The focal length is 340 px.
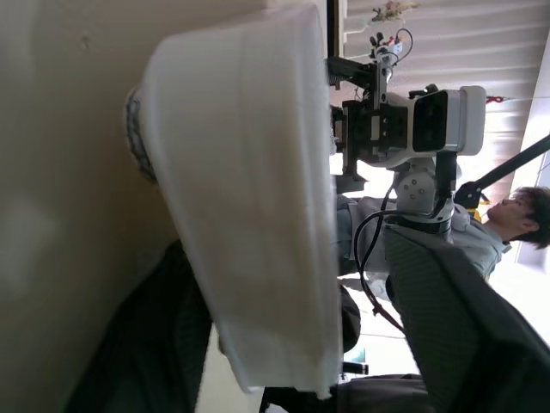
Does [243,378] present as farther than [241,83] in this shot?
Yes

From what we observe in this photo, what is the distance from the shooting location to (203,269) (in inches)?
2.64

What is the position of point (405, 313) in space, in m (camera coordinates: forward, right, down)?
(0.089, 0.034, 0.028)

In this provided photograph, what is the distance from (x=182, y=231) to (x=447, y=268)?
0.178 feet

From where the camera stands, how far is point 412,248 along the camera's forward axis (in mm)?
84

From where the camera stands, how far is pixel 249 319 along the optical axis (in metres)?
0.073

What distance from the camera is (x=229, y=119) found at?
0.057 metres

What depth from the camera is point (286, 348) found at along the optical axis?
7.7cm

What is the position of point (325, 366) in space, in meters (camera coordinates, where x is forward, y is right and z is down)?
(0.079, 0.012, 0.038)

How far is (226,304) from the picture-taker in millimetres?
71

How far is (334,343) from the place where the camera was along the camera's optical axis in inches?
2.98

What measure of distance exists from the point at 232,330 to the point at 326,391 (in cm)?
3.1

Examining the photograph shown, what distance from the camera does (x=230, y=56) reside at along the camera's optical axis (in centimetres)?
5.7

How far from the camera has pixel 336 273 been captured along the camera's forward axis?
68mm

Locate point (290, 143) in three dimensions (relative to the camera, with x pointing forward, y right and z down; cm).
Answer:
(5.6, 0.3, -1.1)

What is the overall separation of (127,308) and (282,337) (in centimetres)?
3.3

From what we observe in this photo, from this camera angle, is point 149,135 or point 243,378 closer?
point 149,135

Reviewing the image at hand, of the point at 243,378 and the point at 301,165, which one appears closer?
the point at 301,165

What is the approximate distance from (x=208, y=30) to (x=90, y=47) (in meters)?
0.031

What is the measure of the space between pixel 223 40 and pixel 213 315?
0.055 metres
